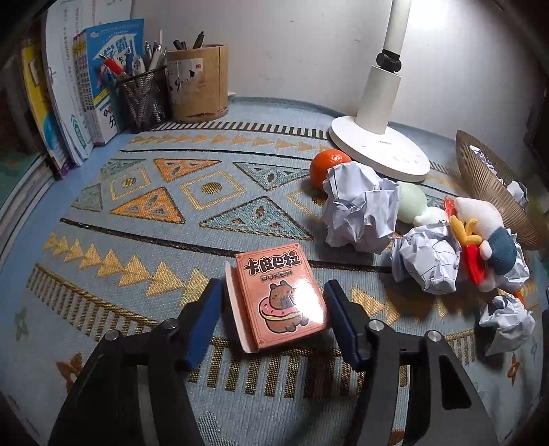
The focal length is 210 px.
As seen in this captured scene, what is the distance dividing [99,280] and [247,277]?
11.8 centimetres

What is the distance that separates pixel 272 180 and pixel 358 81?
0.261m

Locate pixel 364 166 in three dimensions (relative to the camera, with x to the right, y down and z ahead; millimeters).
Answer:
(64, -43, 131)

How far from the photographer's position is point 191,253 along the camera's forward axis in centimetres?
14.1

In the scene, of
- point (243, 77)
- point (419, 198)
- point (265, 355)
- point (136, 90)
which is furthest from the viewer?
point (243, 77)

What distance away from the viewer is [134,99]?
0.232 m

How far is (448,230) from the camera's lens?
0.116 meters

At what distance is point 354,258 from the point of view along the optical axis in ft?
0.480

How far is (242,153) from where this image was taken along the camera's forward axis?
223 millimetres

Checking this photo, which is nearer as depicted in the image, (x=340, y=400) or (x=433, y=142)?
(x=340, y=400)

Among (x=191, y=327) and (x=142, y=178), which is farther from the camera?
(x=142, y=178)

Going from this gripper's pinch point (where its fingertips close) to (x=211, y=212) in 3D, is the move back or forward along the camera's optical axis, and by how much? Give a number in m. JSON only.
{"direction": "forward", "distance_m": 0.035}

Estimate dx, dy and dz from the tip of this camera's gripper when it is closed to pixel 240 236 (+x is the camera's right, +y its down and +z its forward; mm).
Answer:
(-23, -29, 22)

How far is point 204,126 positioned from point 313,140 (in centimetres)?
15.6

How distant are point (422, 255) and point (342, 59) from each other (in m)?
0.323

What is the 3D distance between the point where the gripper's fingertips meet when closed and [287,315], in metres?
0.033

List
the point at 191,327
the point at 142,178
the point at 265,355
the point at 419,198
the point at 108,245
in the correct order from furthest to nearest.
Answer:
1. the point at 142,178
2. the point at 419,198
3. the point at 108,245
4. the point at 265,355
5. the point at 191,327

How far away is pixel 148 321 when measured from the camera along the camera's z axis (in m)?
0.106

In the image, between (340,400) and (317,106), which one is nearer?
(340,400)

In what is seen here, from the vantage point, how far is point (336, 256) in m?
0.147

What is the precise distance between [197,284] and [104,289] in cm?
7.6

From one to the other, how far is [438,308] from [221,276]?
169mm

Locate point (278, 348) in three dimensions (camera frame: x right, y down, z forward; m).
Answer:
(0.003, 0.067, 0.105)

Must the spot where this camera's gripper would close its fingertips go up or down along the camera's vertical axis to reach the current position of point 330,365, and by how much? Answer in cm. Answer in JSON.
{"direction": "down", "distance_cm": 4.4}

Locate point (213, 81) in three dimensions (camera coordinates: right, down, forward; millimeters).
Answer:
(-82, -207, 236)

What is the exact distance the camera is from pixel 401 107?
284 mm

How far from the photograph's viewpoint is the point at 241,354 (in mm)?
101
